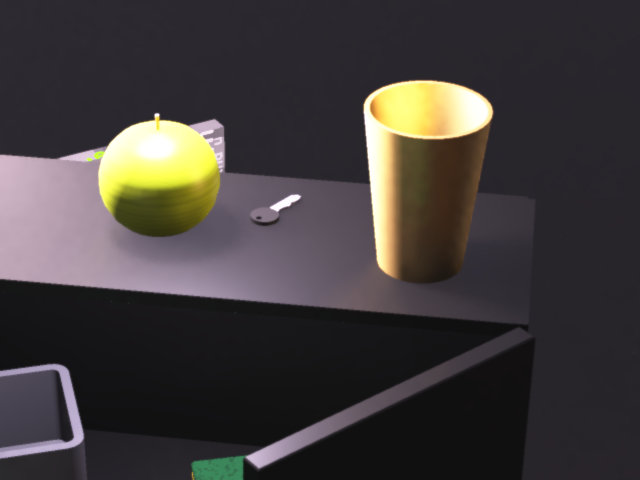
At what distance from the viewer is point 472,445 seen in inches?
39.19

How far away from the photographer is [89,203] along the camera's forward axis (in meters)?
1.116

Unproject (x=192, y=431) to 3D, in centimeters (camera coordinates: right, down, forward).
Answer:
(-9.6, 14.5, 127.0)

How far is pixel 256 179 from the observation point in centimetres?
114.7

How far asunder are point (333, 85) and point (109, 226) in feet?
12.308

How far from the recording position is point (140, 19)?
5.192m

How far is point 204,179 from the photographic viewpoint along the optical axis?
3.446ft

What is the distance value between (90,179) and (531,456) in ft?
7.711

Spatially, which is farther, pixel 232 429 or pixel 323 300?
pixel 232 429

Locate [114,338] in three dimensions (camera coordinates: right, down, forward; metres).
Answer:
(-0.151, 0.072, 1.235)

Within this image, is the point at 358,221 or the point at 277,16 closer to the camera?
the point at 358,221

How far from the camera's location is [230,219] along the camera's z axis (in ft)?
3.612

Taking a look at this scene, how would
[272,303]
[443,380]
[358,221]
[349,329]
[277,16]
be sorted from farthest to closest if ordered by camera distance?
[277,16]
[349,329]
[358,221]
[272,303]
[443,380]

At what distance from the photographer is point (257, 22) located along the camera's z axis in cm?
518.5

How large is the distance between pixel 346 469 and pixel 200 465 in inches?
11.51

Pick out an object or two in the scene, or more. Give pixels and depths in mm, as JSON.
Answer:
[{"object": "cup", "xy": [424, 175], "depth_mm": 988}]

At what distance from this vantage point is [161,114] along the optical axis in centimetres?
464.1

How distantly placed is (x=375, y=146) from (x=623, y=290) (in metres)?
2.989
